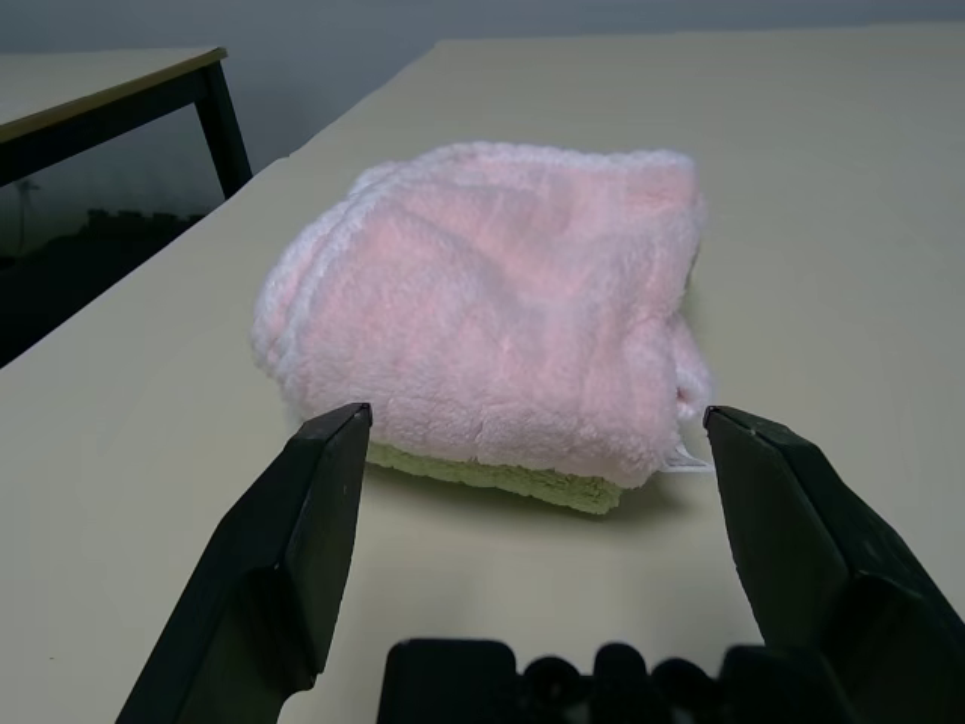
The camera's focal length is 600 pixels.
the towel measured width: 14 cm
